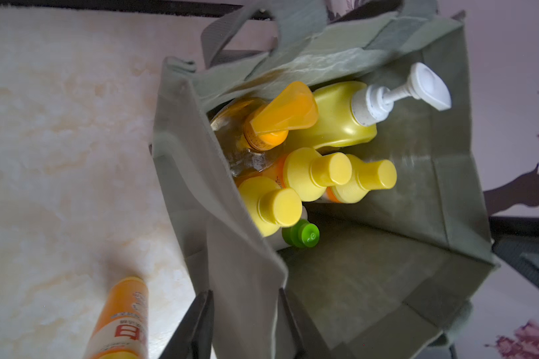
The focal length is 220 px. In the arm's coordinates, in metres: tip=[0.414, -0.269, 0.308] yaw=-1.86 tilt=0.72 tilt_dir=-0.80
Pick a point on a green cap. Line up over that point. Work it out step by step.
Green cap: at (301, 235)
Where the gripper would land: (173, 237)
Error right in the picture ≈ 0.107 m
Error up in the picture ≈ 0.014 m
Picture right, in the arm's axes = (cos(yaw), sin(yaw)) = (cos(-1.86), sin(-1.86)) = (-0.285, -0.958)
Picture up, in the arm's axes = (-sin(yaw), cos(yaw)) = (0.958, -0.285)
Move = error right × picture right + error up × picture up = 0.107 × (-0.285, -0.958) + 0.014 × (0.958, -0.285) = (-0.017, -0.106) m
Goal = tip + move = (0.414, -0.269) + (-0.017, -0.106) = (0.397, -0.375) m
Length of the move = √((-0.017)² + (-0.106)²) = 0.107 m
Already lined up (within 0.02 m)? 0.107 ≥ 0.02, so no
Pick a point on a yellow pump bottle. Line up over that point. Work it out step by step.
Yellow pump bottle: at (376, 175)
Where the gripper would land: (173, 237)
Error right in the picture ≈ 0.166 m
Error up in the picture ≈ 0.070 m
Picture right, in the arm's axes = (cos(yaw), sin(yaw)) = (cos(-1.86), sin(-1.86)) = (-0.285, -0.958)
Picture up, in the arm's axes = (-sin(yaw), cos(yaw)) = (0.958, -0.285)
Move = error right × picture right + error up × picture up = 0.166 × (-0.285, -0.958) + 0.070 × (0.958, -0.285) = (0.020, -0.179) m
Goal = tip + move = (0.414, -0.269) + (0.020, -0.179) = (0.434, -0.448) m
Length of the move = √(0.020² + (-0.179)²) = 0.180 m
Already lined up (within 0.02 m)? 0.180 ≥ 0.02, so no
